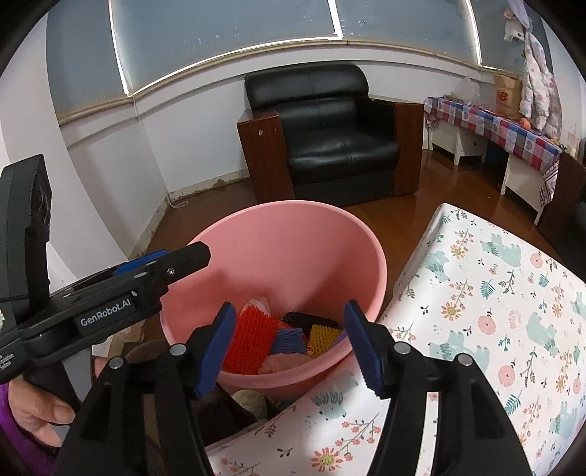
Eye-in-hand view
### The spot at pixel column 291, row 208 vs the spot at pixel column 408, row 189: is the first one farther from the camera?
nope

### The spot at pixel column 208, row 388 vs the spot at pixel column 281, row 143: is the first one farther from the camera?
nope

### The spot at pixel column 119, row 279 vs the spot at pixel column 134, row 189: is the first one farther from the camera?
nope

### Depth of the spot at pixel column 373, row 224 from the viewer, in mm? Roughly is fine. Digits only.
1020

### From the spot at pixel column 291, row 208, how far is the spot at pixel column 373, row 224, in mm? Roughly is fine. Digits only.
837

